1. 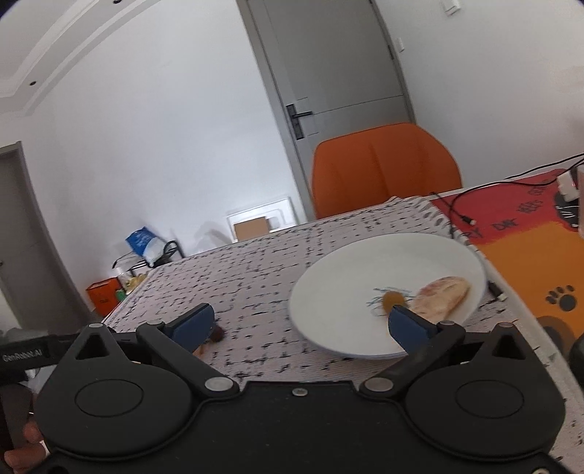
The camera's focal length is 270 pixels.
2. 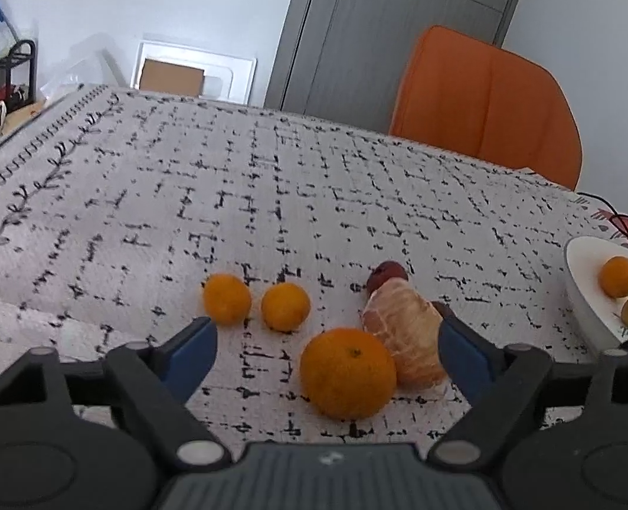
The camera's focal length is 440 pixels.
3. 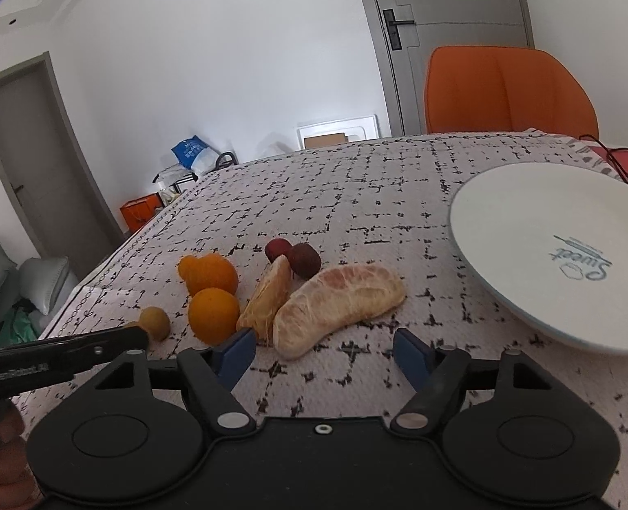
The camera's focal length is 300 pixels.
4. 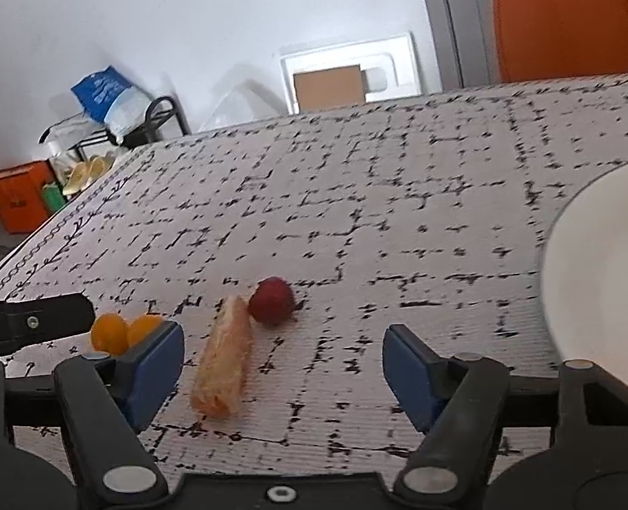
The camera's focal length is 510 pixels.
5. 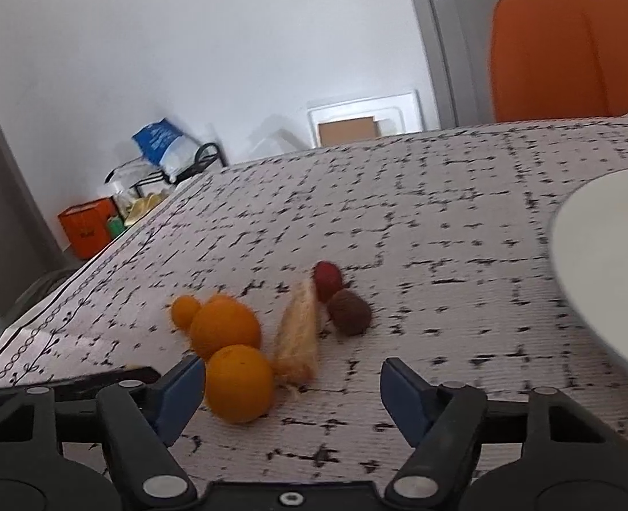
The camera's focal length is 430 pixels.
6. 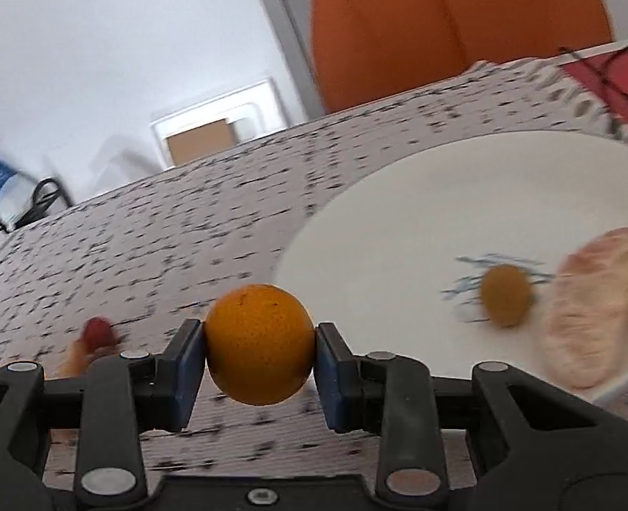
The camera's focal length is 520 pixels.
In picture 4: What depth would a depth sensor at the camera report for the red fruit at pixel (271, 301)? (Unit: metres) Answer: About 0.26 m
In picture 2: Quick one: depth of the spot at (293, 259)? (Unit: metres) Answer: About 0.27 m
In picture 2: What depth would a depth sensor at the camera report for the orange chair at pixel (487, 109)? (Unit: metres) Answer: About 0.80 m
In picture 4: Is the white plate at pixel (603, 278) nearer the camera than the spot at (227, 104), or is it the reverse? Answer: The white plate at pixel (603, 278)
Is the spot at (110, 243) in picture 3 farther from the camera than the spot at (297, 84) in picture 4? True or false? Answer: True
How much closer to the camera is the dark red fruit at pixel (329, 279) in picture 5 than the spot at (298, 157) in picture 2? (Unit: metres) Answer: 0.15 m
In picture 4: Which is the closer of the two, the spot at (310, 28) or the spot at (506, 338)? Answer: The spot at (506, 338)
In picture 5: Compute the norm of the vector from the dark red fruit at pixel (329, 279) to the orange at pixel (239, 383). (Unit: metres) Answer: About 0.09 m
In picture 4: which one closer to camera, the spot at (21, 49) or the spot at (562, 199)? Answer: The spot at (562, 199)
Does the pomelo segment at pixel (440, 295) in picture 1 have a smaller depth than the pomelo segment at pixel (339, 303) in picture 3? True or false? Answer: False
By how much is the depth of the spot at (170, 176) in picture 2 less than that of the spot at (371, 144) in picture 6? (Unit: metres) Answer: 0.12 m
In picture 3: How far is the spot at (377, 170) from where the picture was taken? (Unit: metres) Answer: About 0.36 m
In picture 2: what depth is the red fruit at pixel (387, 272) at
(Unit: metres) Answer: About 0.26 m
